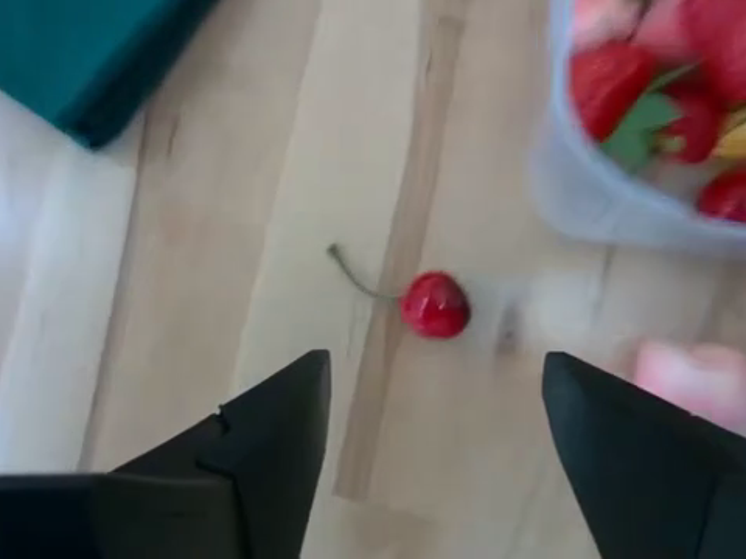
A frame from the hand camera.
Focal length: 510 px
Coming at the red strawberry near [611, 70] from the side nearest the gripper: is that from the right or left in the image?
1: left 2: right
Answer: 1
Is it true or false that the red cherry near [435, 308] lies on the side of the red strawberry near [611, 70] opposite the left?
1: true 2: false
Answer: 2
